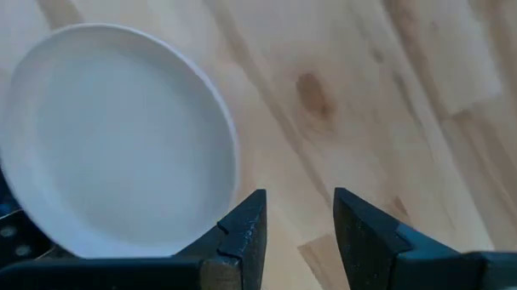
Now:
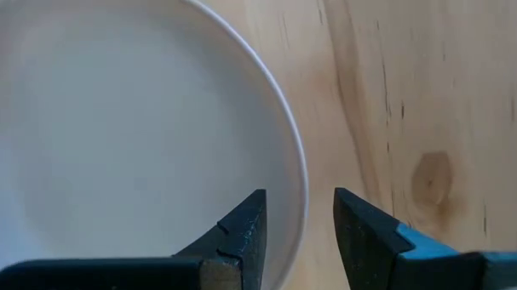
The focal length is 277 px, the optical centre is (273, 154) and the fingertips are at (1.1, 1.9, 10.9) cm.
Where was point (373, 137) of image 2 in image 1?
[264, 77]
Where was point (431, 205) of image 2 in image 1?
[317, 110]
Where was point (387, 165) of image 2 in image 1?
[280, 92]
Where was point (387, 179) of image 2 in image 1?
[284, 101]
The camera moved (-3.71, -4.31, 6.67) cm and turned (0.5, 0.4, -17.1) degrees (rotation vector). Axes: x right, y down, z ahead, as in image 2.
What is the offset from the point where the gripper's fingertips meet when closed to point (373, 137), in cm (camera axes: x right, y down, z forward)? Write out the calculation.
In image 1: (264, 77)
Lens distortion: small
With the camera's turn undone = (264, 77) rotated by (-0.5, -0.4, 17.1) degrees = (285, 80)
Shift in x = 285 - 373 = -88 px
Pixels from centre = 285 - 273 = 12 px
Depth = (focal length · move right - pixels from centre · move ahead) / shift = (277 · (-3.71) - 12 · 6.67) / (-88) = (-1027.67 - 80.04) / (-88) = -1107.71 / (-88) = 12.6 cm
Right of the camera = (x - centre x) · depth / focal length = (373 - 273) · 12.6 / 277 = 4.5 cm
Down from the camera = (y - centre y) · depth / focal length = (137 - 154) · 12.6 / 277 = -0.8 cm
Offset = (right, down, depth) - fingertips = (4.5, -0.8, 12.6) - (1.1, 1.9, 10.9) = (3.4, -2.7, 1.7) cm
Would the fingertips close on that exact spot? no
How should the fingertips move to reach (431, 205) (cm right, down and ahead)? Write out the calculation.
In image 1: (317, 110)
Lens distortion: small
With the camera's turn undone = (317, 110) rotated by (-0.5, -0.4, 17.1) degrees = (326, 127)
Shift in x = 326 - 431 = -105 px
Pixels from centre = 326 - 273 = 53 px
Depth = (focal length · move right - pixels from centre · move ahead) / shift = (277 · (-3.71) - 53 · 6.67) / (-105) = (-1027.67 - 353.51) / (-105) = -1381.18 / (-105) = 13.2 cm
Right of the camera = (x - centre x) · depth / focal length = (431 - 273) · 13.2 / 277 = 7.5 cm
Down from the camera = (y - centre y) · depth / focal length = (205 - 154) · 13.2 / 277 = 2.4 cm
Offset = (right, down, depth) - fingertips = (7.5, 2.4, 13.2) - (1.1, 1.9, 10.9) = (6.4, 0.5, 2.3) cm
Would the fingertips close on that exact spot? no
